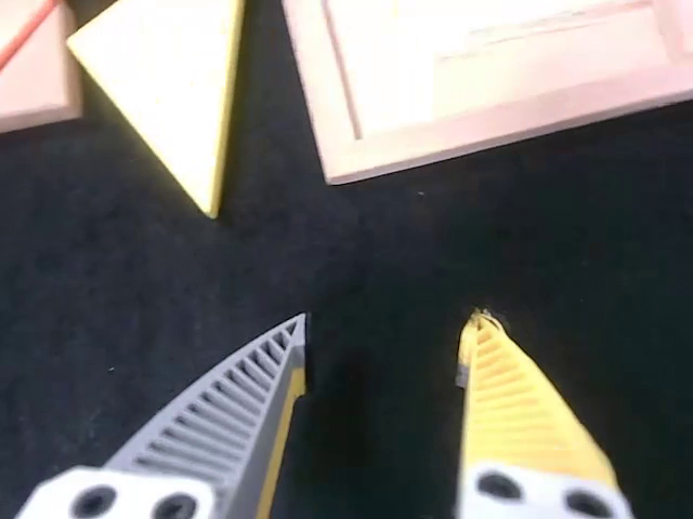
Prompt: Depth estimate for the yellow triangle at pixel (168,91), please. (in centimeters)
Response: 14.0 cm.

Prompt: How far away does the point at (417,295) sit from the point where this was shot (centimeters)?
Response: 13.8 cm.

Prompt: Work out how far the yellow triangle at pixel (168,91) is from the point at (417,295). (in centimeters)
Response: 9.1 cm.

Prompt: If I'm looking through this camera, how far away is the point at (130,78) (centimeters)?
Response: 14.1 cm.

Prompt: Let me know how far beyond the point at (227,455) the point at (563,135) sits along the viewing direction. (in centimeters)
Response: 5.9 cm.

